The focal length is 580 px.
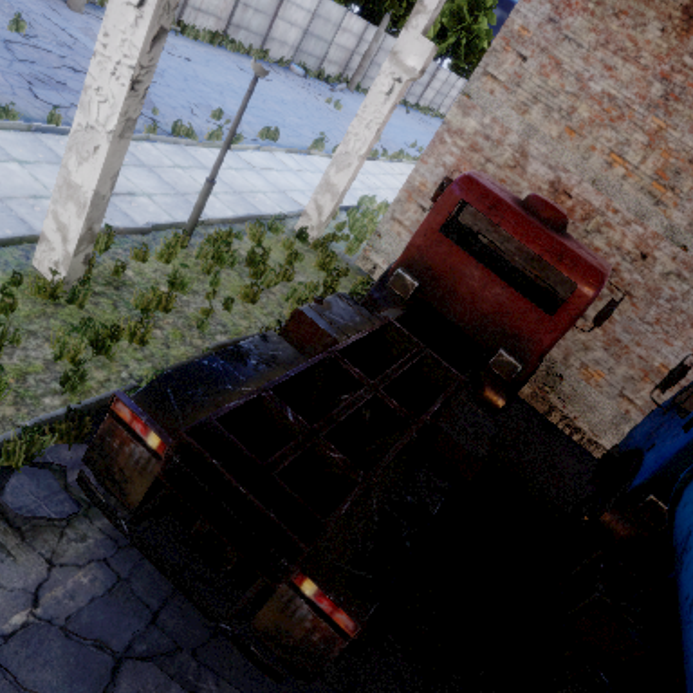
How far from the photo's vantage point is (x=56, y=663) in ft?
14.2

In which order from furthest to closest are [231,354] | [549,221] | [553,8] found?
[553,8] → [549,221] → [231,354]

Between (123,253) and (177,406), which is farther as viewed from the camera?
(123,253)

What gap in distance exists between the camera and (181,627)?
509 cm

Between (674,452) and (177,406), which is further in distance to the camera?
(674,452)

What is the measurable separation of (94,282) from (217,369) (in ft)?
11.8

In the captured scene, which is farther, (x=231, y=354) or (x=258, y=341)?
(x=258, y=341)

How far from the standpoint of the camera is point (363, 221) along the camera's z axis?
17.0 m

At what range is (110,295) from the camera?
830cm

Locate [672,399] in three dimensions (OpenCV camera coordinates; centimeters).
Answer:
(531, 88, 941)

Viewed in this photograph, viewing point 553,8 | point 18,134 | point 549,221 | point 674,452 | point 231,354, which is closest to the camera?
point 231,354

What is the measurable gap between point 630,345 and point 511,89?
19.0 feet

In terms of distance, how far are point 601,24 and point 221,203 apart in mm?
8249

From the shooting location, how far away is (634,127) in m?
11.2

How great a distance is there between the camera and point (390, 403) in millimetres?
6651

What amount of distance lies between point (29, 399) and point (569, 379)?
10644mm

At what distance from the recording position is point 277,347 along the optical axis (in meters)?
6.73

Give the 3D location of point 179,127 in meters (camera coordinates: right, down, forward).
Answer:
(-4.08, -5.33, 14.35)

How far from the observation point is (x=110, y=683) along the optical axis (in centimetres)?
445

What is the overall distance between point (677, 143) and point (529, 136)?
269 cm

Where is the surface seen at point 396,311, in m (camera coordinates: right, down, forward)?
(0.81, -0.56, 9.50)

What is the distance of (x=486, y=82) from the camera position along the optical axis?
39.7 ft

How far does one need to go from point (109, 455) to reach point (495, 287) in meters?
6.31
